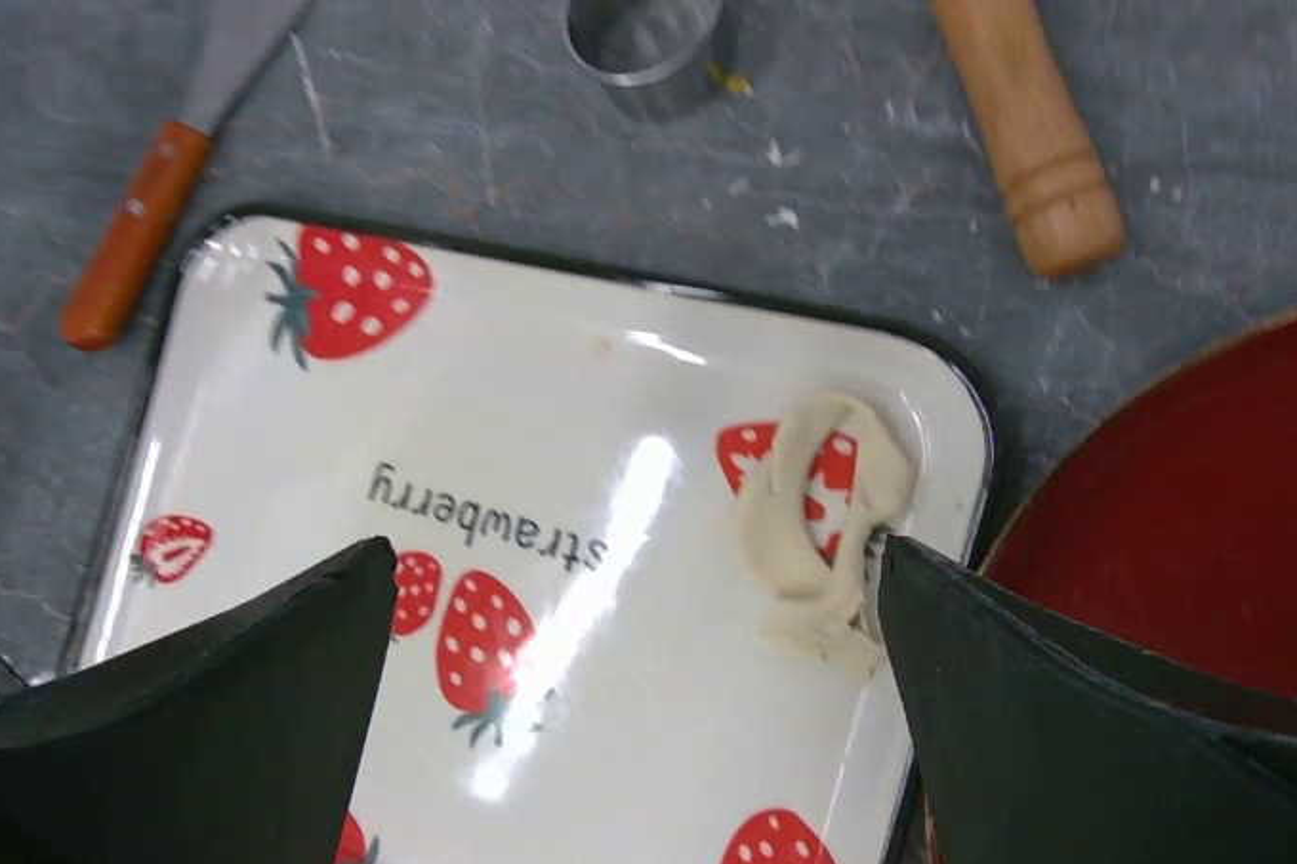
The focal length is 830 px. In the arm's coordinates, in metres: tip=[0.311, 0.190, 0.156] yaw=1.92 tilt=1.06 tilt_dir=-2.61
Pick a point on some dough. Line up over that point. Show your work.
Dough: pixel (817, 611)
Spot straight below the gripper: (764, 567)
Offset right in the image ~ 0.017 m
Offset up in the image ~ -0.015 m
Image right, in the arm's axes = (cos(yaw), sin(yaw)) = (cos(1.92), sin(1.92)) = (-0.342, 0.940)
Image up, in the arm's axes = (-sin(yaw), cos(yaw)) = (-0.940, -0.342)
Move = offset right * image right + offset up * image up = 0.017 * (-0.342, 0.940) + (-0.015) * (-0.940, -0.342) = (0.008, 0.021) m
Goal = tip + move = (0.311, 0.190) + (0.008, 0.021) = (0.319, 0.211) m
Length of the move = sqrt(0.008**2 + 0.021**2) = 0.022 m
Lined up already (within 0.02 m)? 0.022 >= 0.02, so no
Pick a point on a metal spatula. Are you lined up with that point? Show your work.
Metal spatula: pixel (245, 42)
Spot straight below the gripper: (764, 567)
Offset right in the image ~ -0.242 m
Offset up in the image ~ 0.250 m
Image right, in the arm's axes = (cos(yaw), sin(yaw)) = (cos(1.92), sin(1.92)) = (-0.342, 0.940)
Image up, in the arm's axes = (-sin(yaw), cos(yaw)) = (-0.940, -0.342)
Move = offset right * image right + offset up * image up = -0.242 * (-0.342, 0.940) + 0.250 * (-0.940, -0.342) = (-0.152, -0.313) m
Goal = tip + move = (0.311, 0.190) + (-0.152, -0.313) = (0.159, -0.123) m
Length of the move = sqrt((-0.152)**2 + (-0.313)**2) = 0.348 m
Lined up (within 0.02 m)? 0.348 >= 0.02, so no
